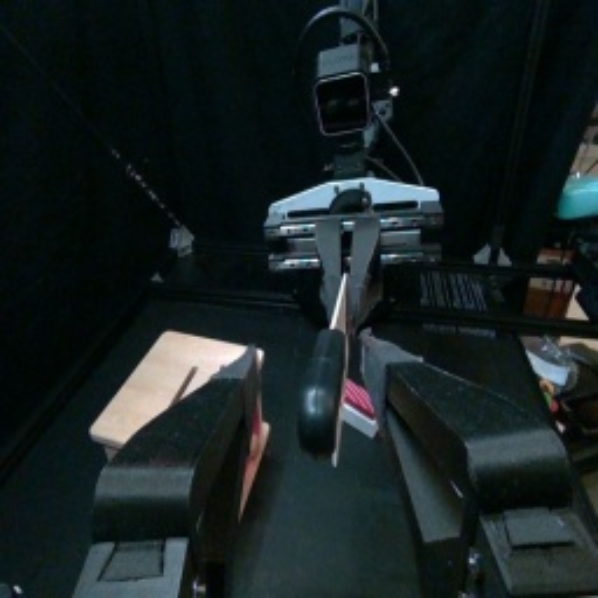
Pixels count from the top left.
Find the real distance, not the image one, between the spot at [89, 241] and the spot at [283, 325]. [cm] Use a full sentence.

The direct distance between the spot at [89, 241] and the spot at [283, 325] works out to 36.2 cm.

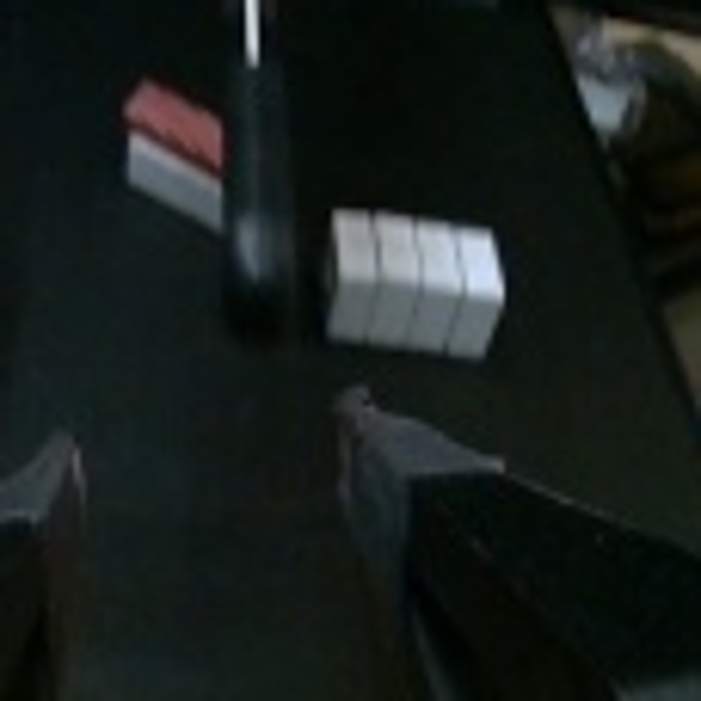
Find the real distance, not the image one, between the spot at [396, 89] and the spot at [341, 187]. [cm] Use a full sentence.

The direct distance between the spot at [396, 89] and the spot at [341, 187] works out to 9.8 cm.

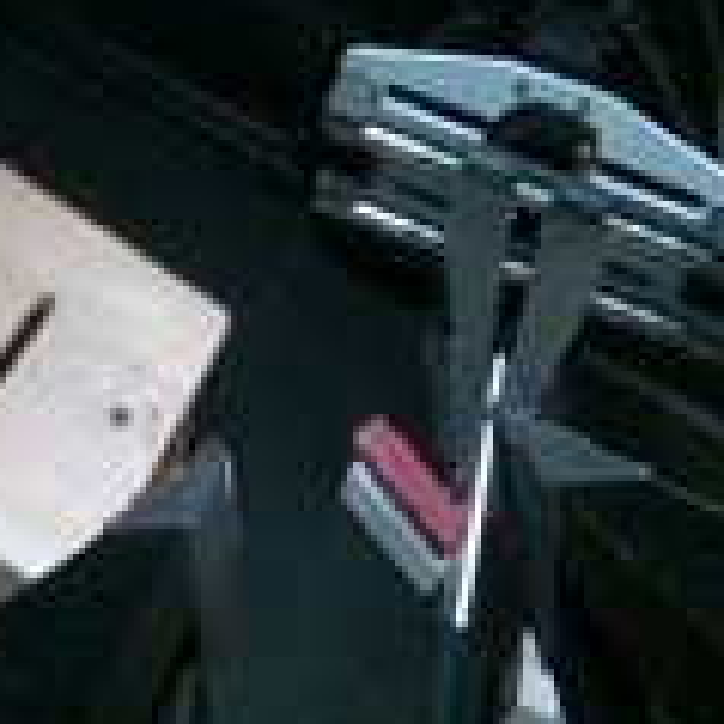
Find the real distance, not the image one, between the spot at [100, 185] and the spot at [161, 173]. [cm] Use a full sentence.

The direct distance between the spot at [100, 185] and the spot at [161, 173] works out to 4.8 cm.

